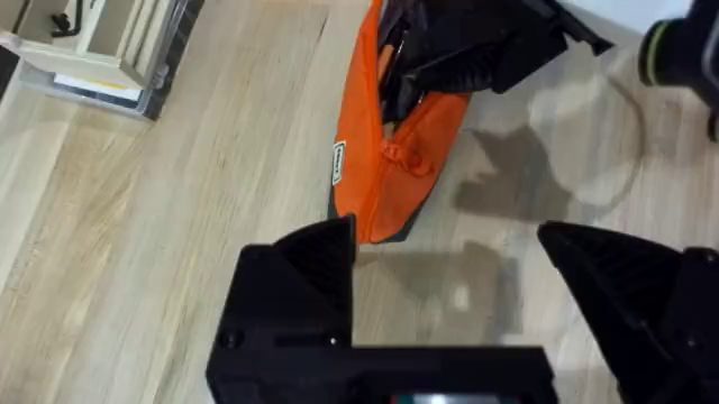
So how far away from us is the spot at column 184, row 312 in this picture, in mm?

The depth is 390 millimetres.

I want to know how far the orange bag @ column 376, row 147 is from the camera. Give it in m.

Around 0.308 metres.

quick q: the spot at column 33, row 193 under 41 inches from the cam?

yes

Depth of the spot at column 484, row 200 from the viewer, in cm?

Depth: 39.3 centimetres.

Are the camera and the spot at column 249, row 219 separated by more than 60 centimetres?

no

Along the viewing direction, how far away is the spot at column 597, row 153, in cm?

Approximately 39.5 centimetres.

